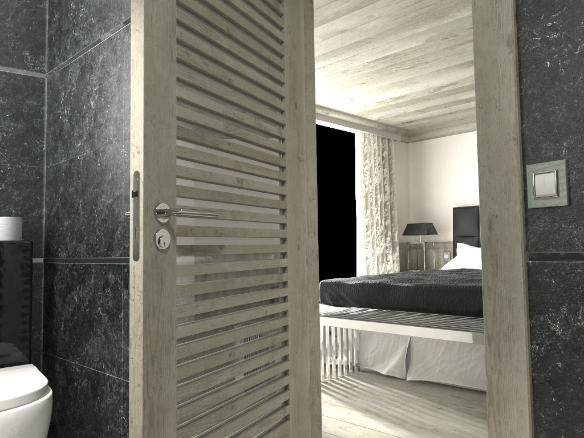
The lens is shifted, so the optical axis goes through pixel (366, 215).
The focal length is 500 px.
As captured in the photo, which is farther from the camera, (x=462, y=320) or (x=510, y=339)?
(x=462, y=320)

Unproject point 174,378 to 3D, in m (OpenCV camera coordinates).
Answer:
(-0.61, 0.51, 1.57)

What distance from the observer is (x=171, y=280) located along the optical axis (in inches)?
62.1

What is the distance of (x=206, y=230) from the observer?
1.75m

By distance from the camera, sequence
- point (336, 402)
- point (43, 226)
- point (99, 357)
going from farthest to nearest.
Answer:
1. point (336, 402)
2. point (43, 226)
3. point (99, 357)

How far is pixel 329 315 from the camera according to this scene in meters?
3.97

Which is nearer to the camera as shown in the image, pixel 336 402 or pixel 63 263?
pixel 63 263

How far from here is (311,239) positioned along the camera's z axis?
2.52 metres

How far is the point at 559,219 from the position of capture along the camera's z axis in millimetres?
1401

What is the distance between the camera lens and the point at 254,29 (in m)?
2.10

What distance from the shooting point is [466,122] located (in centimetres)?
693

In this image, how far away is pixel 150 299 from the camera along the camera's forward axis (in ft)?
4.90

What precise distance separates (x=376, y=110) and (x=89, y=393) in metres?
4.57

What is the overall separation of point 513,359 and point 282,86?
1573 mm

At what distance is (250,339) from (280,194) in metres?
0.65

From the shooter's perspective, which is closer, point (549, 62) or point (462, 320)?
point (549, 62)

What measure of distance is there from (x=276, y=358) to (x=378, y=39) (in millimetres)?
2863

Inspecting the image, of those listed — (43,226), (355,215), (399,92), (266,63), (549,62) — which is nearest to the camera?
(549,62)

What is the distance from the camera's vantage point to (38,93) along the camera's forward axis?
302 centimetres

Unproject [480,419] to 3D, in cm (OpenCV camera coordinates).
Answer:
(71, 129, 314)

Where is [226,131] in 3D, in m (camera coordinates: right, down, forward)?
(-0.53, -0.32, 1.89)

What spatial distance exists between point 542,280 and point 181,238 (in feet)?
3.77

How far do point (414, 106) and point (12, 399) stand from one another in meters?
5.02
